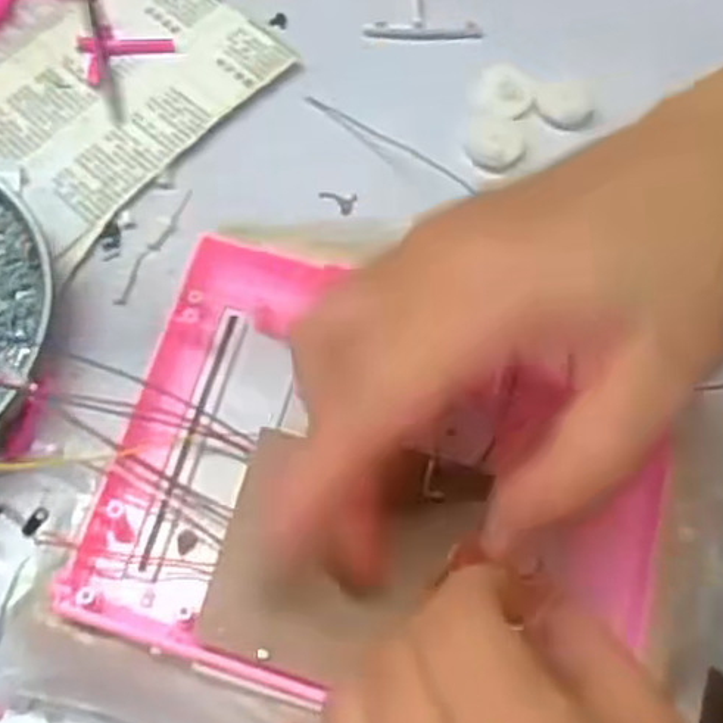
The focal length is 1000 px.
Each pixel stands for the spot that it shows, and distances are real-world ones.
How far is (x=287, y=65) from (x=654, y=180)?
0.714 feet

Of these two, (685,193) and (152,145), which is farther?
(152,145)

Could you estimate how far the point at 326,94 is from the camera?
41.9 cm

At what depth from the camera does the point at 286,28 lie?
1.407 ft

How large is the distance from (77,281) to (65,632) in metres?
0.140

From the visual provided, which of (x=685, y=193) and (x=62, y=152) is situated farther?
(x=62, y=152)

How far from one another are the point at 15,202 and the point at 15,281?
3.1 centimetres

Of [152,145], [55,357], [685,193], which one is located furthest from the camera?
[152,145]

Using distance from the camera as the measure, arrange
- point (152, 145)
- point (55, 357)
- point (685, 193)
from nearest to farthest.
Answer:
point (685, 193), point (55, 357), point (152, 145)

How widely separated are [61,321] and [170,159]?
7.9cm

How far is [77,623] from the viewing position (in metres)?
0.284

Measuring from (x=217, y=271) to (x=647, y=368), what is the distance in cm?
14.8

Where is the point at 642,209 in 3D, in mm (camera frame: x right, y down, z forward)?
(63, -35, 236)

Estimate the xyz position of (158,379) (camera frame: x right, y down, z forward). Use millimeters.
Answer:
(-68, 5, 326)

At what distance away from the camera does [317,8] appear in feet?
1.428

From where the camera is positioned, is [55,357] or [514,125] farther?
[514,125]

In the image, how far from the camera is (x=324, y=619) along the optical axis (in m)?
0.292

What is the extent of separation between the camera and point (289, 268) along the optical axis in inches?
12.96

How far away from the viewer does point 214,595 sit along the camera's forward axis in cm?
29.5

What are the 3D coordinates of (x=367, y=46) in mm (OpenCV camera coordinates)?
(2, -137, 430)

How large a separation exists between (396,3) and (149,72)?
0.114 m

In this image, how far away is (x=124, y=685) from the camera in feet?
0.967

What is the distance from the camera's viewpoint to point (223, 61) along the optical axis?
411 mm
